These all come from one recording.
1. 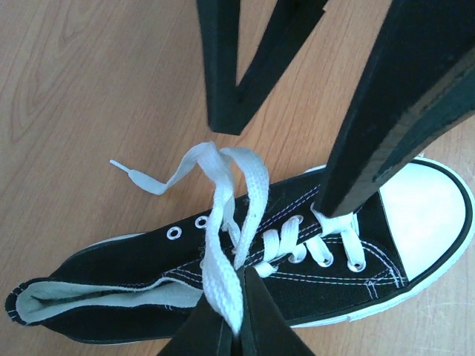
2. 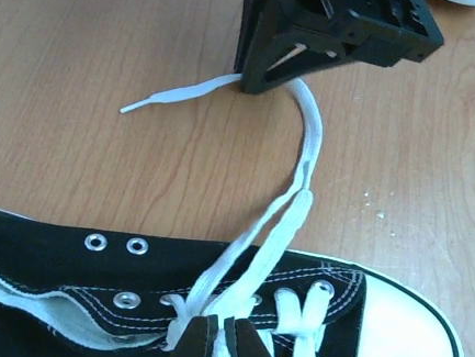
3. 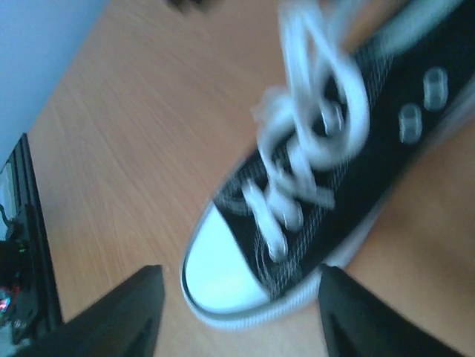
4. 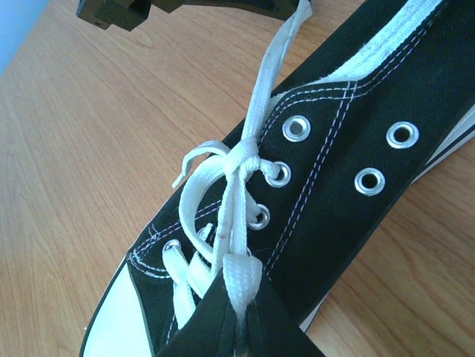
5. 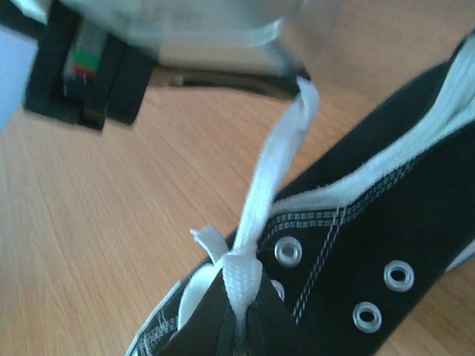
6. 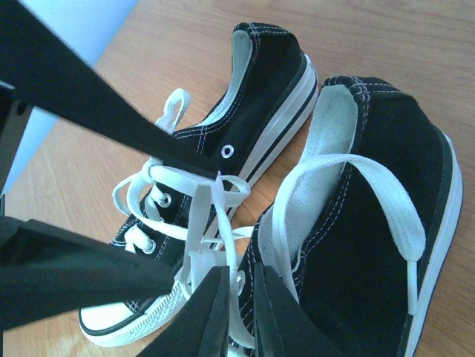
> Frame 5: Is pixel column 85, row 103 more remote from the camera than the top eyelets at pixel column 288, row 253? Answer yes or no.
No
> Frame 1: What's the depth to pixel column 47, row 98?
24.4 cm
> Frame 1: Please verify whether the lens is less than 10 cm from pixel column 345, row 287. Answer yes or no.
No
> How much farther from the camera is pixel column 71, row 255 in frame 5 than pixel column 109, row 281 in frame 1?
10.6 cm
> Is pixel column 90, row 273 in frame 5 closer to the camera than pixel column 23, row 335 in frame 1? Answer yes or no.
No
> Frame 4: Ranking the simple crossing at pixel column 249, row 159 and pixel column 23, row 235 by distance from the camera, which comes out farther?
Pixel column 23, row 235
